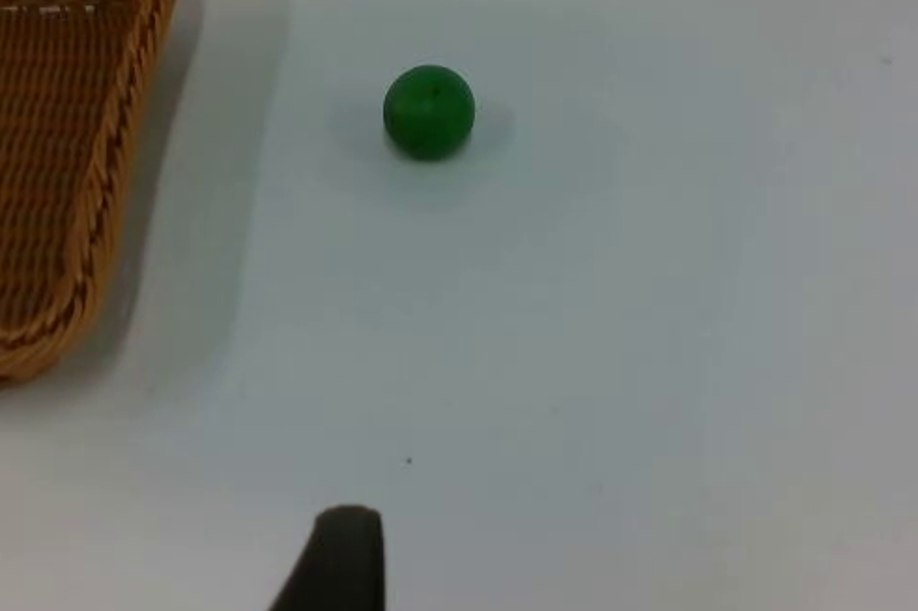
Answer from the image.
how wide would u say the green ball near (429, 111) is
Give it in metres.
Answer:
0.044 metres.
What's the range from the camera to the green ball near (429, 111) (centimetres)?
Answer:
53.0 centimetres.
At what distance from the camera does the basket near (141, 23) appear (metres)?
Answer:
0.530 metres.
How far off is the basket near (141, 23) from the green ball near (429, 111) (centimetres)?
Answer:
13.9 centimetres.
